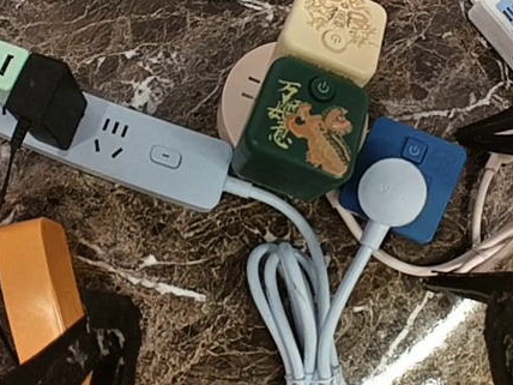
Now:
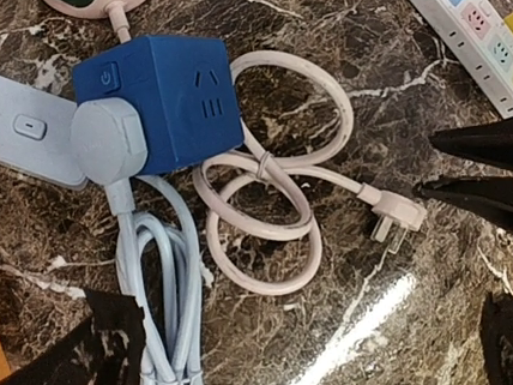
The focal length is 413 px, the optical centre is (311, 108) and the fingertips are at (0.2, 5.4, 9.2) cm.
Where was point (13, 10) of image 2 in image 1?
[109, 35]
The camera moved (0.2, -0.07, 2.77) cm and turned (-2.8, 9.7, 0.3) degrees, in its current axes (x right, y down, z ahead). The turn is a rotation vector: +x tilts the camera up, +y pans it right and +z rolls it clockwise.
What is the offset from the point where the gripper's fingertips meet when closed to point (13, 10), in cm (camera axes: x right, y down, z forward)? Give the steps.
In image 1: (109, 35)
Lens distortion: too large to triangulate
Depth by eye ≈ 21.8 cm
Right of the camera ≈ -19.7 cm
Down from the camera ≈ -6.5 cm
From the fingertips = (right, down, depth) - fingertips = (-19.7, -6.5, 21.8) - (0.2, 5.4, 9.2) = (-19.9, -11.9, 12.6) cm
Between the fingers? no
